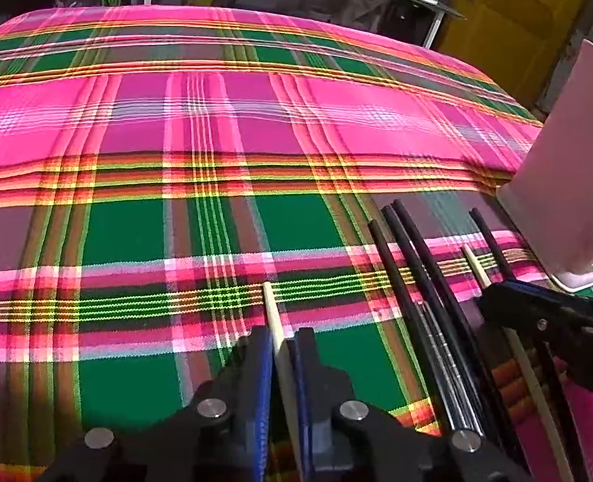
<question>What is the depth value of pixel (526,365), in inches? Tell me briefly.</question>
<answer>The z-distance from the camera to pixel (526,365) is 5.8 in.</answer>
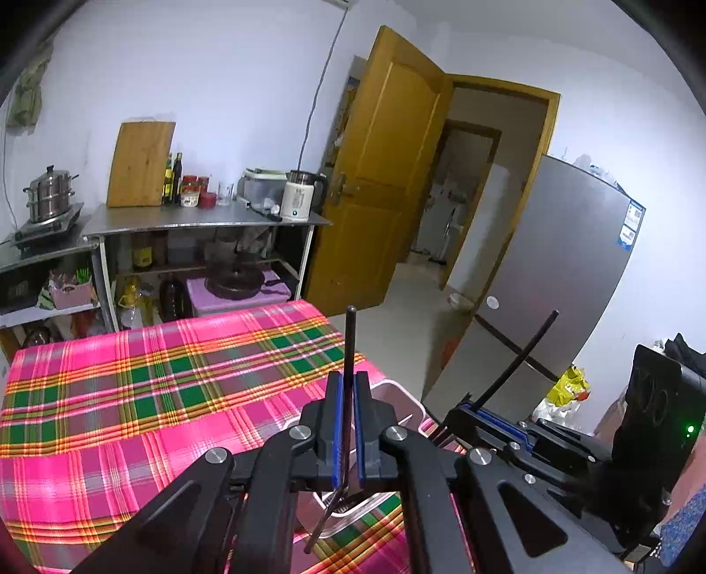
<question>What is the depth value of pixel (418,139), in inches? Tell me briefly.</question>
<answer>The z-distance from the camera to pixel (418,139) is 60.0 in.</answer>
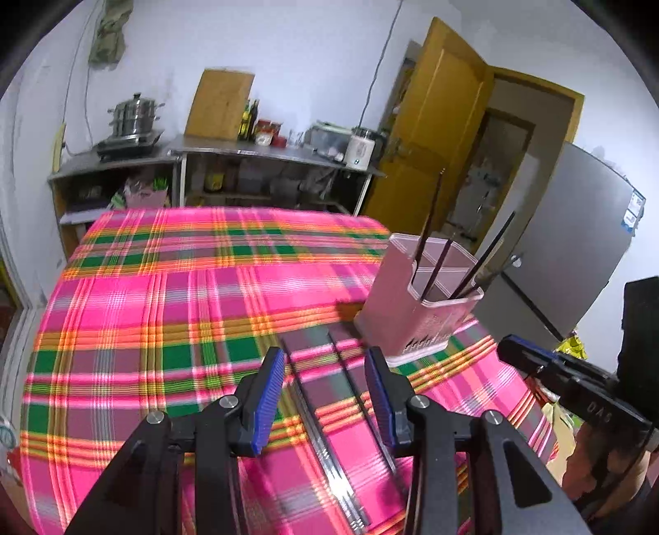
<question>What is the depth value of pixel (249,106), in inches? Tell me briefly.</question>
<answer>The z-distance from the camera to pixel (249,106) is 46.4 in.</answer>
